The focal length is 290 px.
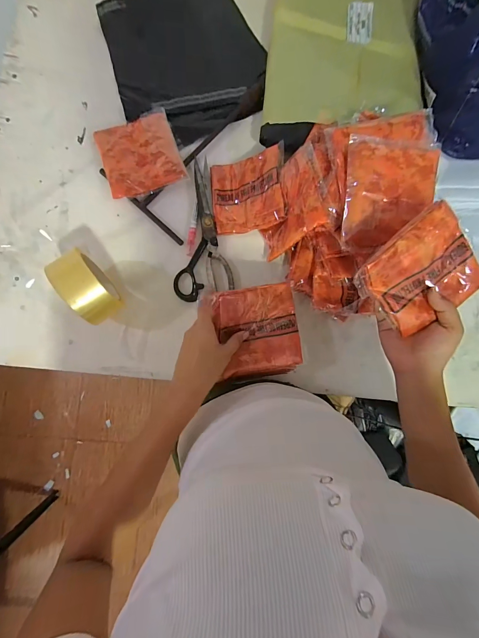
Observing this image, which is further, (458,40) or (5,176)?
(5,176)

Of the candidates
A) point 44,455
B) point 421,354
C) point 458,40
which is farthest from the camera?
point 44,455

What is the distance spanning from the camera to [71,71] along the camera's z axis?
49.0 cm

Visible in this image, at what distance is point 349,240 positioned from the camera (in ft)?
1.274

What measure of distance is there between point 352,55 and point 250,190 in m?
0.276

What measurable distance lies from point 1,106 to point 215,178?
1.229ft

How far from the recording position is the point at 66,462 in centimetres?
120.5

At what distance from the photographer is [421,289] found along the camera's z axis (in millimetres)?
344

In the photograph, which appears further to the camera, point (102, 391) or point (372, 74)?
point (102, 391)

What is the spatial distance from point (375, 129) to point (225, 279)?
290 millimetres

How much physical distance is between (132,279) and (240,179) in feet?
0.808

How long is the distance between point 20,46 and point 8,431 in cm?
131.4

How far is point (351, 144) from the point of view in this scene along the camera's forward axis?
1.194 ft

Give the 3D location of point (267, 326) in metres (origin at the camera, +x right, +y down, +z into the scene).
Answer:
(0.042, 0.011, 0.424)

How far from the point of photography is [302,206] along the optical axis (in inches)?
16.02

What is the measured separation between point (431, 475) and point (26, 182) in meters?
0.708

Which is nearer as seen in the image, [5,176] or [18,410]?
[5,176]

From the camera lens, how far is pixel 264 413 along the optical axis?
1.097ft

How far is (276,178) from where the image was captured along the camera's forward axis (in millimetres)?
444

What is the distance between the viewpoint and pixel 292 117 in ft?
1.477

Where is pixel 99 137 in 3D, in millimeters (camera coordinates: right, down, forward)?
(-232, -301, 477)

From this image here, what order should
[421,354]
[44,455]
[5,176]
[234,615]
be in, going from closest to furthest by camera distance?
[234,615] < [421,354] < [5,176] < [44,455]

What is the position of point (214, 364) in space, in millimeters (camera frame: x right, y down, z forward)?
(-31, 56, 357)
